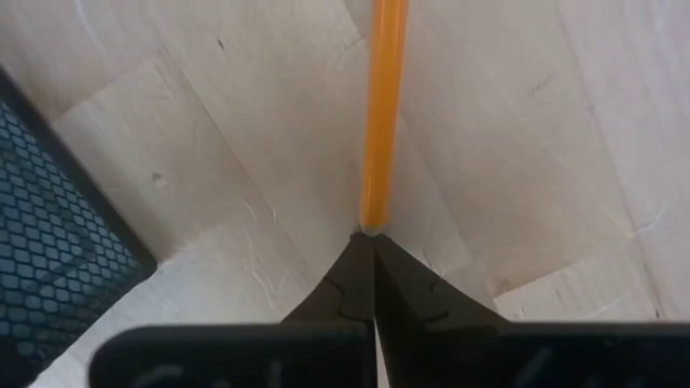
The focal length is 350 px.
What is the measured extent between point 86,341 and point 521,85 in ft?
0.489

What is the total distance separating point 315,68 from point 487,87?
43 millimetres

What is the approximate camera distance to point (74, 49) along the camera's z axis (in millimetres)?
85

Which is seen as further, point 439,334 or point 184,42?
point 184,42

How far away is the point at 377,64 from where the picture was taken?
8.3cm

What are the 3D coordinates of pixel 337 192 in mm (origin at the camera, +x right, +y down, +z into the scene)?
(-2, -1, 95)

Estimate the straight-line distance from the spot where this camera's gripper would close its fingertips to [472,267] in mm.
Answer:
28

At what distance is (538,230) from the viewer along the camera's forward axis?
0.322 feet

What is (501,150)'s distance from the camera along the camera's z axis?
9.2cm

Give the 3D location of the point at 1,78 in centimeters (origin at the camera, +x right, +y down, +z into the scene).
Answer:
(-8.6, -2.9, 8.6)

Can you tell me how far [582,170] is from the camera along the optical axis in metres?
0.093

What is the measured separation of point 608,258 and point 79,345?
0.166 m

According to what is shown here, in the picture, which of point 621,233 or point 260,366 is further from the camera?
point 621,233

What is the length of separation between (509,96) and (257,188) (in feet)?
0.229

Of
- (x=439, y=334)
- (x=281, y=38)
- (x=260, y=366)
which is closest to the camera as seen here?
(x=260, y=366)

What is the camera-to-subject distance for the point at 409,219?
98mm

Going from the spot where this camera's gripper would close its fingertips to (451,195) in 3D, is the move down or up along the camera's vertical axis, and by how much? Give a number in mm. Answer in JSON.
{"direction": "up", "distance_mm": 18}

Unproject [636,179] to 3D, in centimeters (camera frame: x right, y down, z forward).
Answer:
(7.9, -0.4, 9.4)

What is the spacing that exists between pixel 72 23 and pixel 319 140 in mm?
66

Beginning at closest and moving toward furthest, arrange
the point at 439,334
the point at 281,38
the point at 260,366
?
the point at 260,366, the point at 439,334, the point at 281,38

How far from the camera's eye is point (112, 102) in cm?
8.9

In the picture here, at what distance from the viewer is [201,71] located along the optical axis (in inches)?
3.40

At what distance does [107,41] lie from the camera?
84 millimetres

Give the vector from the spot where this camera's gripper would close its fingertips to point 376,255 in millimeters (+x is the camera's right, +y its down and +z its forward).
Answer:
(-3, -3, -22)

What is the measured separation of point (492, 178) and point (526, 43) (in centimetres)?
3.4

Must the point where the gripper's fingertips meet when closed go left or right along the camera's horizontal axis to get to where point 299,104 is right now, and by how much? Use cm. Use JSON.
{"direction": "left", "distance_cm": 2.2}

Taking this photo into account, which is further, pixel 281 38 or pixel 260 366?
pixel 281 38
